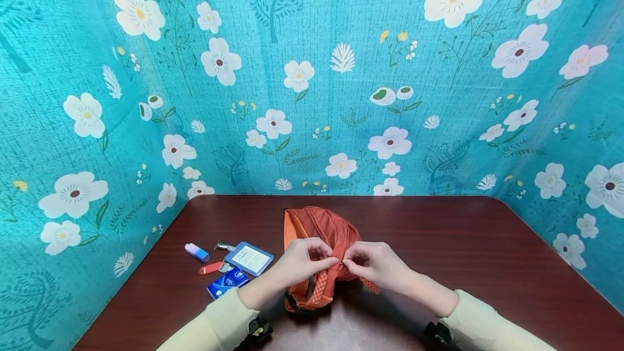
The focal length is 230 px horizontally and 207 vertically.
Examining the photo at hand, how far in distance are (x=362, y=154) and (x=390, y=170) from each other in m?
0.110

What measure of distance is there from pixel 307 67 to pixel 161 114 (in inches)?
15.78

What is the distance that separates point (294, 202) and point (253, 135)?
299 millimetres

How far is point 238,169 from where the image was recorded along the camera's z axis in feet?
2.350

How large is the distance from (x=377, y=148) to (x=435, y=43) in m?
0.291

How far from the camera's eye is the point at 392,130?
2.048ft

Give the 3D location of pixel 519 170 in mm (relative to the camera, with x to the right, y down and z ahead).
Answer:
(627, -17, 681)

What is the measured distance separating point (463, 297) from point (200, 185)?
0.753 meters

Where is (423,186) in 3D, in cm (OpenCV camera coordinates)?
(37.2, 3.7, 73.5)

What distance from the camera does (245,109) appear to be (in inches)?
22.71

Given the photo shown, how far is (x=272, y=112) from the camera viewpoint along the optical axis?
0.579 meters

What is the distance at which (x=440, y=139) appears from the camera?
62.4 centimetres

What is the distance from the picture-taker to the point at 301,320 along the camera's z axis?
441mm

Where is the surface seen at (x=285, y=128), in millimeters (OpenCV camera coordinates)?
(-56, -137, 606)

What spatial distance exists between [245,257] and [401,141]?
536 mm

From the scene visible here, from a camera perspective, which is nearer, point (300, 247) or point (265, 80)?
point (300, 247)

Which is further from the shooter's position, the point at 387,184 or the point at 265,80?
the point at 387,184

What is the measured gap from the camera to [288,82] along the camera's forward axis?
0.530 m

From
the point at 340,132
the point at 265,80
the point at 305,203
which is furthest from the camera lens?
the point at 305,203

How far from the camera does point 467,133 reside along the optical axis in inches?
23.52

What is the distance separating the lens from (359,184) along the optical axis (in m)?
0.743

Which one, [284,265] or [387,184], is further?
[387,184]

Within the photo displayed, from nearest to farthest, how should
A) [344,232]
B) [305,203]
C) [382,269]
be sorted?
[382,269] → [344,232] → [305,203]
